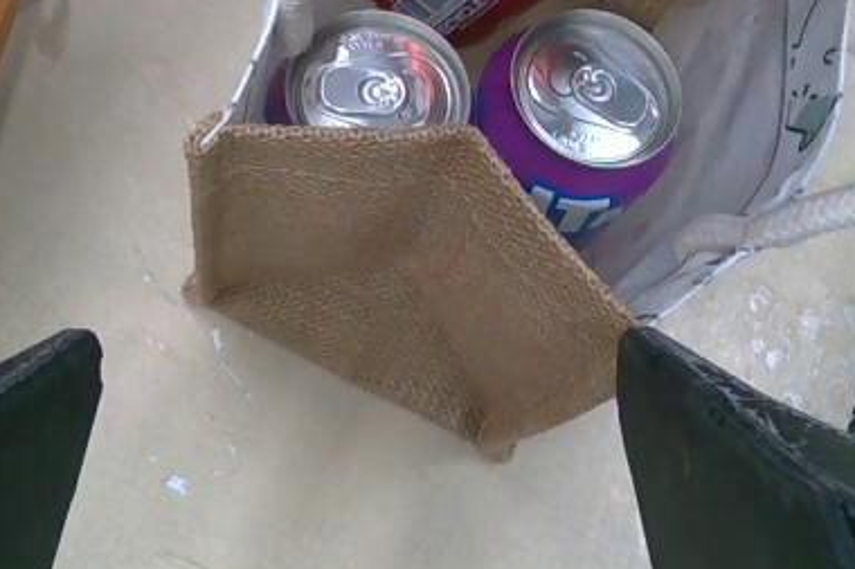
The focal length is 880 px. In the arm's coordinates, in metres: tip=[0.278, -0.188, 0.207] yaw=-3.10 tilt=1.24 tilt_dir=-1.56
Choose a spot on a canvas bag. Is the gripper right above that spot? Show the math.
Canvas bag: pixel (417, 264)
Where the gripper would land: (324, 476)
Error right in the picture ≈ 0.024 m
Error up in the picture ≈ 0.053 m
Picture right, in the arm's axes = (cos(yaw), sin(yaw)) = (cos(-3.10), sin(-3.10)) = (-0.999, -0.042)
Picture up, in the arm's axes = (-sin(yaw), cos(yaw)) = (0.042, -0.999)
Move = error right × picture right + error up × picture up = 0.024 × (-0.999, -0.042) + 0.053 × (0.042, -0.999) = (-0.022, -0.054) m
Goal = tip + move = (0.278, -0.188) + (-0.022, -0.054) = (0.256, -0.242) m
Distance to move = √((-0.022)² + (-0.054)²) = 0.058 m
Lined up (within 0.02 m)? 0.058 ≥ 0.02, so no
